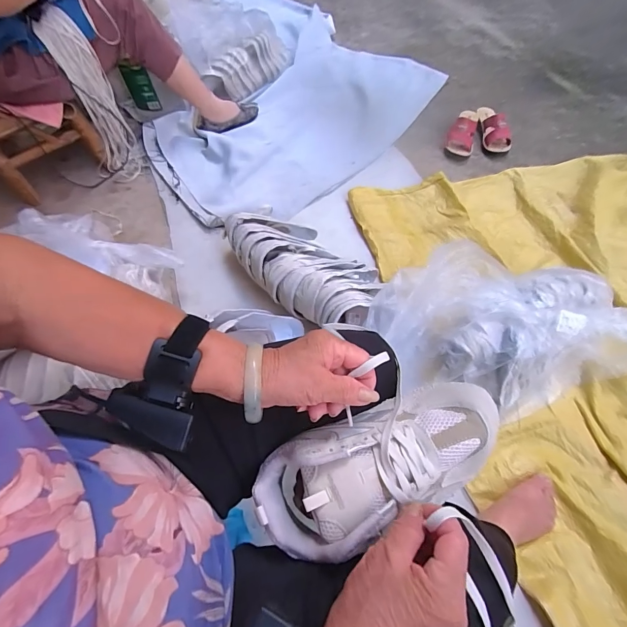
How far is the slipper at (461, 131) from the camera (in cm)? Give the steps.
Edges: (468, 110), (459, 157)
True size across the view ~ 15.9 cm
Size in the image = sqrt((468 - 459)**2 + (157 - 110)**2) = 48 px
Focal length ~ 370 px
Distance = focal length * true size / size in the image = 370 * 15.9 / 48 = 122.6 cm
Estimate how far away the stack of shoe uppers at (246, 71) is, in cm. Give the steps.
Edges: (212, 90), (283, 44)
True size across the view ~ 30.5 cm
Size in the image = sqrt((283 - 212)**2 + (90 - 44)**2) = 85 px
Distance = focal length * true size / size in the image = 370 * 30.5 / 85 = 132.8 cm
